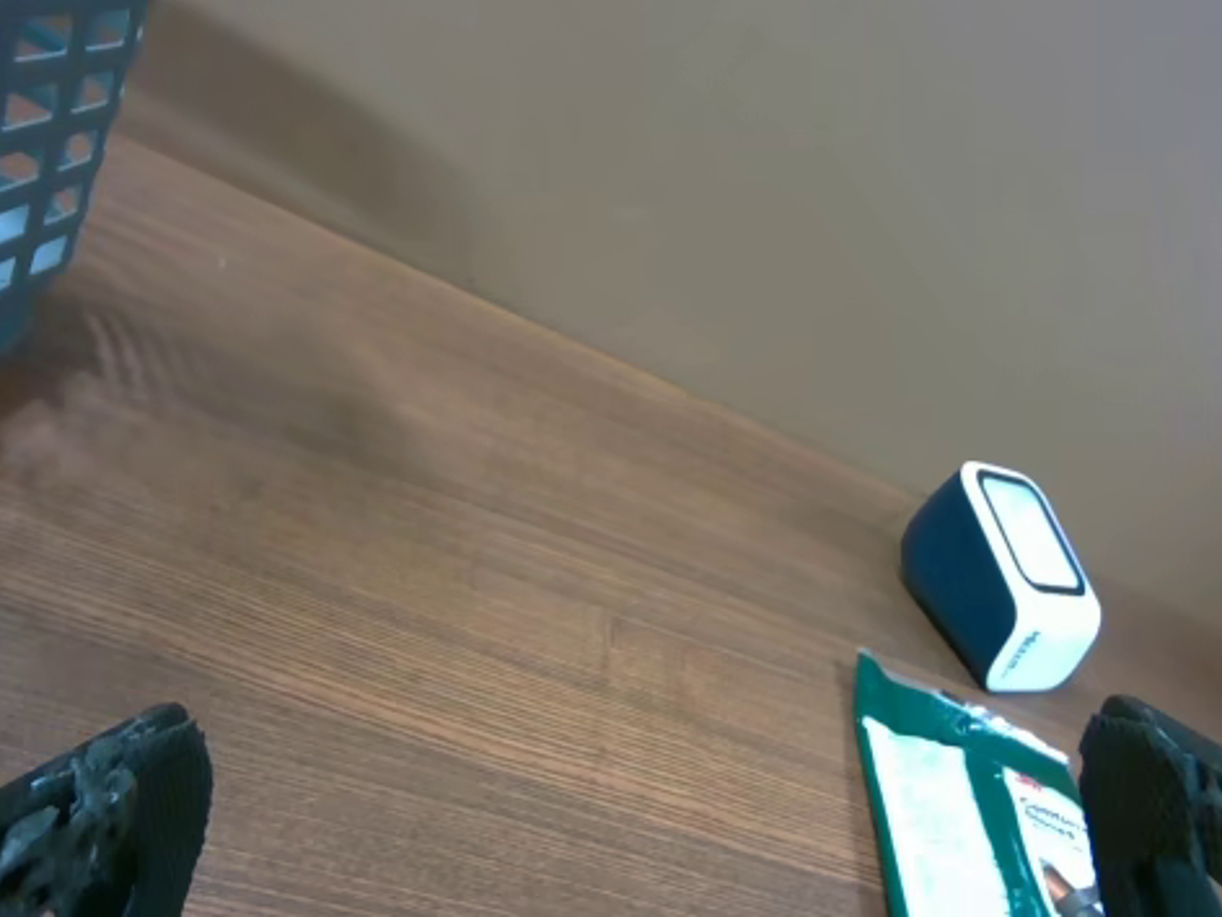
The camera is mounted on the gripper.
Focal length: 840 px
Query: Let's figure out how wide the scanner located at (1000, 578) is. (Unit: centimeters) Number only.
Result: 13.5
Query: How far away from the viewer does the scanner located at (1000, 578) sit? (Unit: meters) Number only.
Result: 0.476
